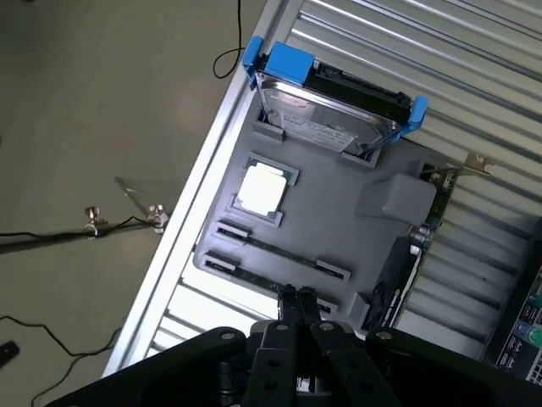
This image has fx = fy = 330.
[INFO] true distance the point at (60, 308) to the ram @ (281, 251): 129.2 cm
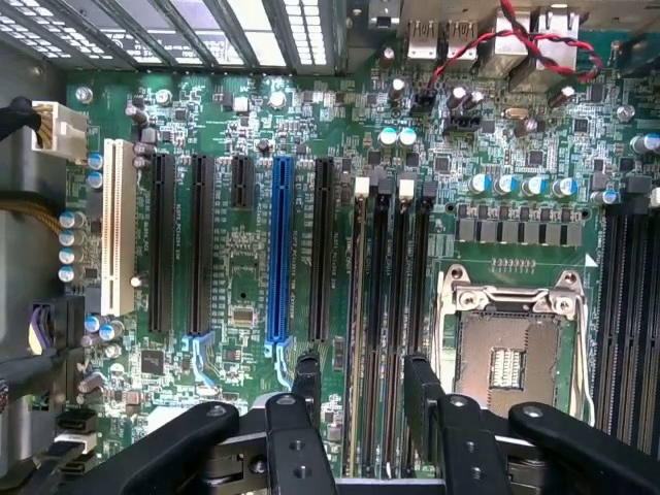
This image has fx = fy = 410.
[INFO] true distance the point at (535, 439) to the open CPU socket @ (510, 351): 11.7 cm
